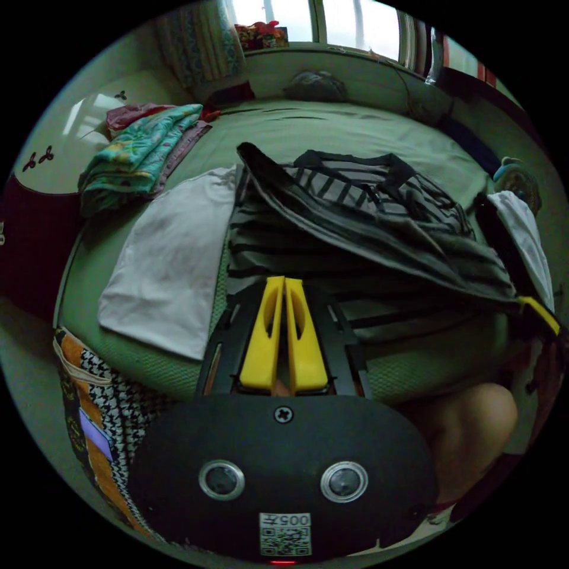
**Is the gap between the camera and pixel (200, 318) smaller than 3.5 inches?**
No.

**Estimate depth: pixel (395, 179). (Unit: inches)**
The range from the camera to pixel (395, 179) is 10.3 inches.

**What's the 3D distance pixel (205, 230) to pixel (277, 268) (inches)?**
The segment joining pixel (205, 230) and pixel (277, 268) has a length of 5.7 inches.

**Pixel (154, 242): less than 17 inches from camera?**
Yes.

**Along the viewing direction, how far away is pixel (277, 268) (inches)?**
The distance between the lens and pixel (277, 268) is 8.7 inches.

**What's the z-distance of pixel (205, 230) from the camera (inches)?**
Relative to the camera, pixel (205, 230) sits at a depth of 9.8 inches.

**What's the depth to pixel (159, 245) (inches)?**
Pixel (159, 245) appears at a camera distance of 9.9 inches.

**Calculate the distance from pixel (154, 242) to pixel (281, 253). (Unit: inches)**
A straight line from pixel (154, 242) to pixel (281, 253) would be 10.1 inches long.

